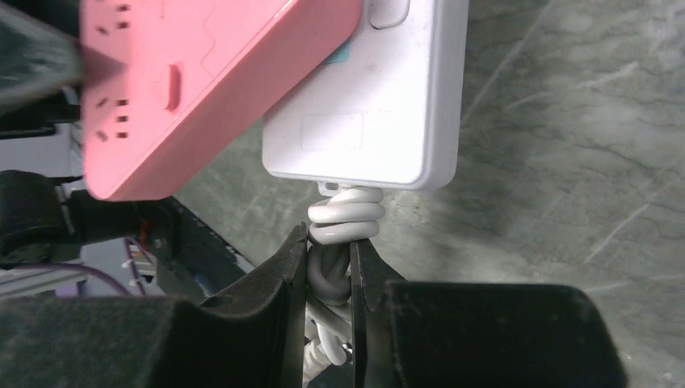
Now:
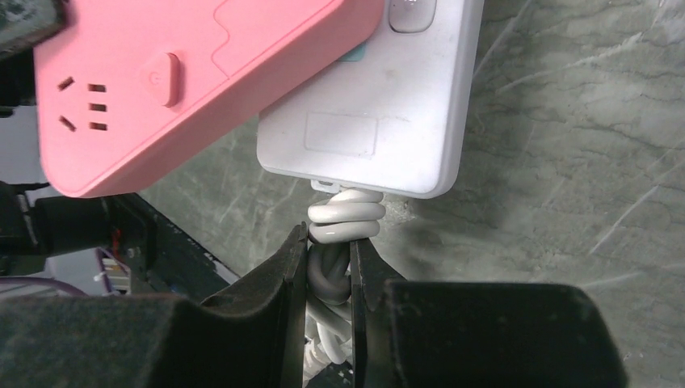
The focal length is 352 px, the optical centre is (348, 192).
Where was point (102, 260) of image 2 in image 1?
[129, 248]
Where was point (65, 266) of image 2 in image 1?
[97, 253]
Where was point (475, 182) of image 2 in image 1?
[481, 192]
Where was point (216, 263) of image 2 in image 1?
[237, 256]
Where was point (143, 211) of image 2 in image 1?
[168, 204]
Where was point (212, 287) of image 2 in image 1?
[232, 278]
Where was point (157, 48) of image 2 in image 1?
moved
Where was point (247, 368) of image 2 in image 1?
on the gripper
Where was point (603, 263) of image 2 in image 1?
[596, 272]
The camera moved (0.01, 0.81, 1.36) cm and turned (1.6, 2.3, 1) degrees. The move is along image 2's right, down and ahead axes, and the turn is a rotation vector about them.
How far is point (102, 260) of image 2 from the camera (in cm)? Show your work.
In image 1: (129, 248)
Lens distortion: small
With the camera's turn undone = (129, 248) rotated by (-1.6, -2.3, -1) degrees = (109, 264)
Disparity in x = 109 - 102 = 7 px, too small to triangulate
Depth ≈ 45.2 cm
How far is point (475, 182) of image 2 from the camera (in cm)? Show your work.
In image 1: (481, 192)
Lens distortion: small
With the camera's turn undone = (481, 192) rotated by (-1.6, -2.3, -1) degrees = (465, 200)
Disparity in y = 200 - 182 = 18 px
Pixels from centre = 200 - 192 = 8 px
Depth = (focal length * move down - pixels from centre * move ahead) / disparity = (352 * 0.81 - 8 * 1.36) / 18 = (285.12 - 10.88) / 18 = 274.24 / 18 = 15.2 cm
